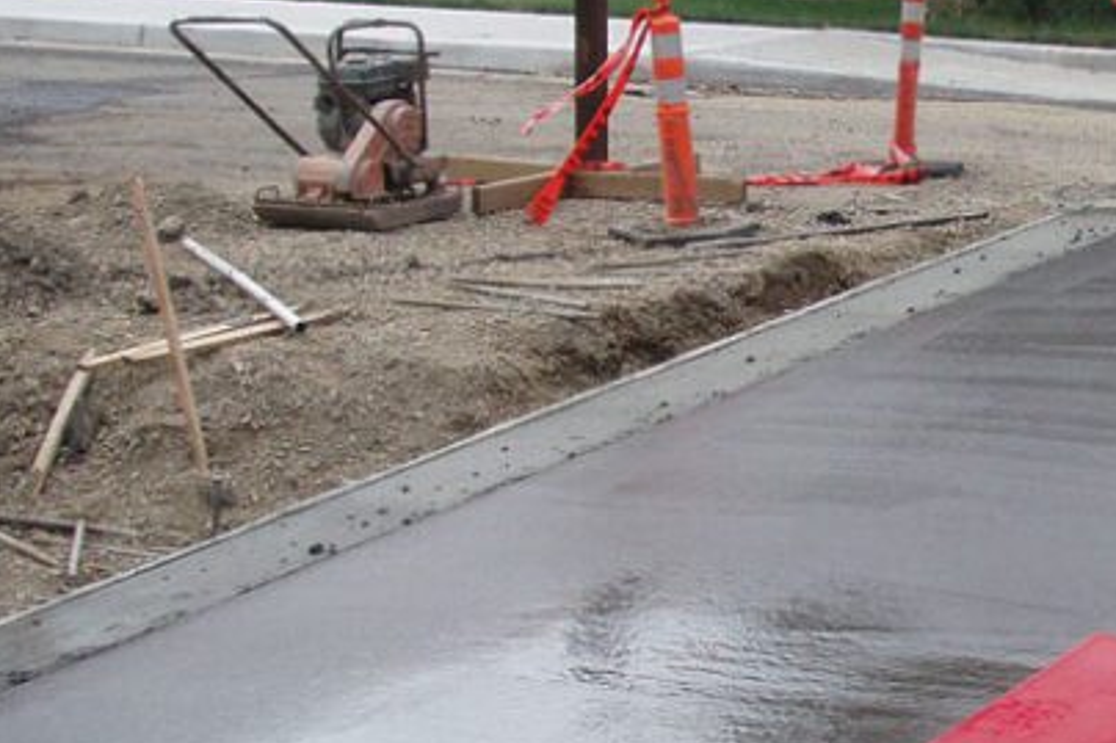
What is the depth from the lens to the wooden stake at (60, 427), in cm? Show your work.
Opposite edges: (87, 365), (33, 489)
Actual span parallel to the image plane ≈ 38.1 cm
Span in pixels = √((87 - 33)² + (489 - 365)²) = 135 px
Focal length ≈ 2820 px
Depth = focal length × actual span / span in pixels = 2820 × 38.1 / 135 = 795.9 cm
